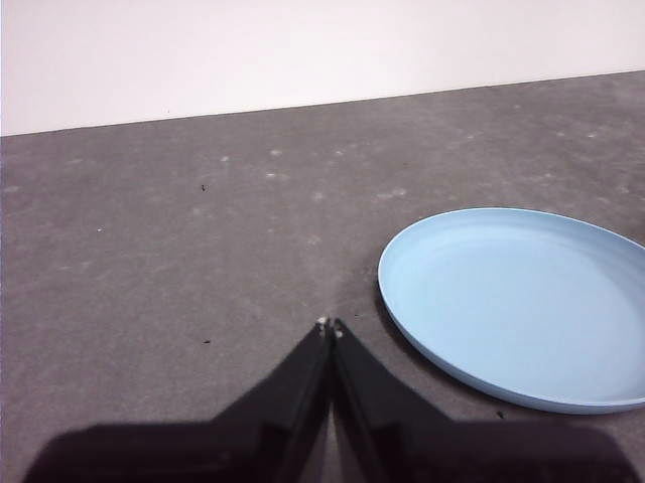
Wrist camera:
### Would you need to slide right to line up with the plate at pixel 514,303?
Yep

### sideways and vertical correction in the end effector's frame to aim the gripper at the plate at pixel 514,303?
128mm to the right; 80mm down

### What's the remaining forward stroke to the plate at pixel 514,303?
169mm

